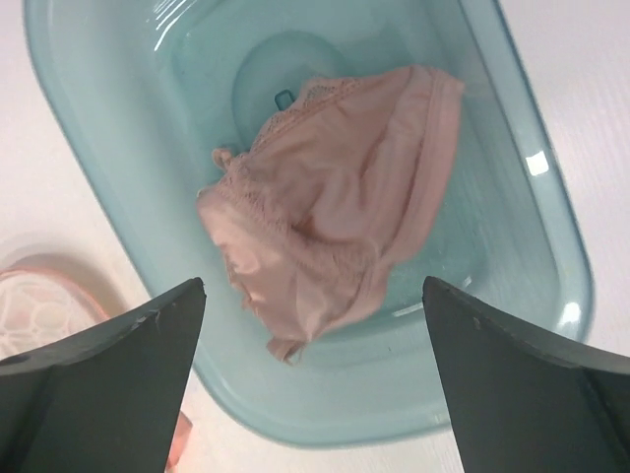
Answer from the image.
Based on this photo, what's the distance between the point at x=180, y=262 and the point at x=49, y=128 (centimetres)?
Estimated: 19 centimetres.
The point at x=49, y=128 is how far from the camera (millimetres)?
I'd say 340 millimetres.
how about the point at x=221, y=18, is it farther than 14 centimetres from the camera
Yes.
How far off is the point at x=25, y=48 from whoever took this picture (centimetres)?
Roughly 33 centimetres.
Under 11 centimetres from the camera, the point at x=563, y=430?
Yes.
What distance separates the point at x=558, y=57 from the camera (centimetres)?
23 centimetres or so.
